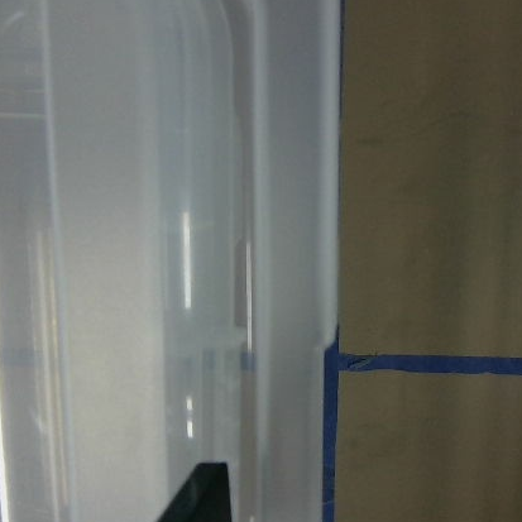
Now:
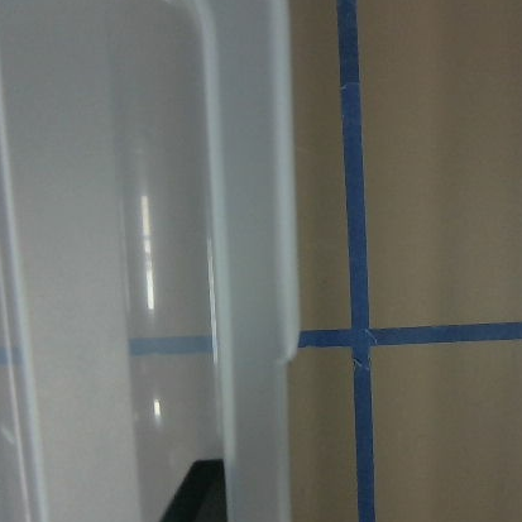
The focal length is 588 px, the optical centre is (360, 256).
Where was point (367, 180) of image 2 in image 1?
out of view
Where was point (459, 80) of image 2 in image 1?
out of view
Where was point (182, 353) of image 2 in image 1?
out of view
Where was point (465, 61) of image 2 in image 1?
out of view
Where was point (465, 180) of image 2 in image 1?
out of view
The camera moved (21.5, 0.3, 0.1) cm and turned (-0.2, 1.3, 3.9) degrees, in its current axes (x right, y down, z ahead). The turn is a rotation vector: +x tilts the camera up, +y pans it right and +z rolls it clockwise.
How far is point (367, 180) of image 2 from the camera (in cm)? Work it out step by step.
In image 1: out of view, so can't triangulate
Depth by eye ≈ 31.2 cm
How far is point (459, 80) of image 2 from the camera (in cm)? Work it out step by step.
In image 1: out of view, so can't triangulate
Depth by eye ≈ 30.4 cm
